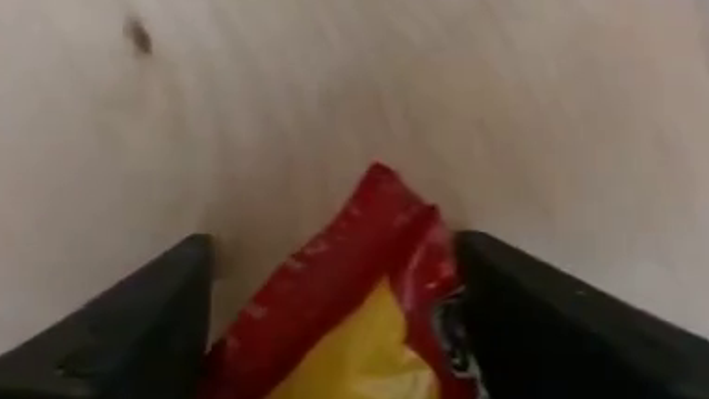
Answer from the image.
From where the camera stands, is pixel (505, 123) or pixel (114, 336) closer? pixel (114, 336)
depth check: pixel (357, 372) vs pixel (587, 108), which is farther pixel (587, 108)
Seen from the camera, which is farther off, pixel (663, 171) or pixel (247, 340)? pixel (663, 171)
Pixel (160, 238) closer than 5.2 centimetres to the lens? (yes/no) no
